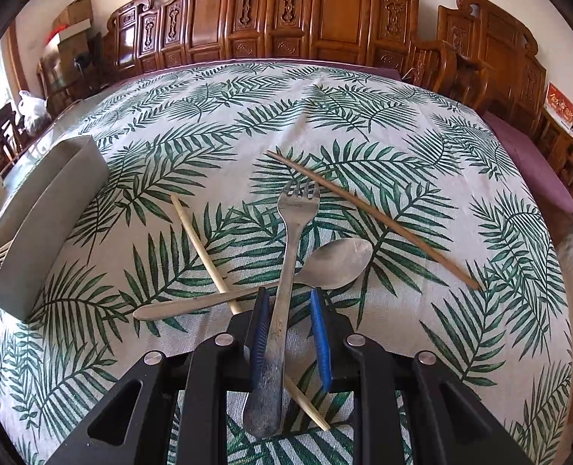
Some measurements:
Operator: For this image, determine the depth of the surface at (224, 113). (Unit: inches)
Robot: about 10.6 inches
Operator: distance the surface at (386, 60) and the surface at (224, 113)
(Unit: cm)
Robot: about 97.5 centimetres
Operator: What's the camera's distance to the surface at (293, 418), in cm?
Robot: about 9.0 centimetres
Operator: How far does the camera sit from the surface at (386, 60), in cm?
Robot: about 78.2 centimetres
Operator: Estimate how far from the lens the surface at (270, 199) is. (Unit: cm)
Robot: about 17.6 centimetres
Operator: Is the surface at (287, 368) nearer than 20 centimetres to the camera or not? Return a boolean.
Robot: true
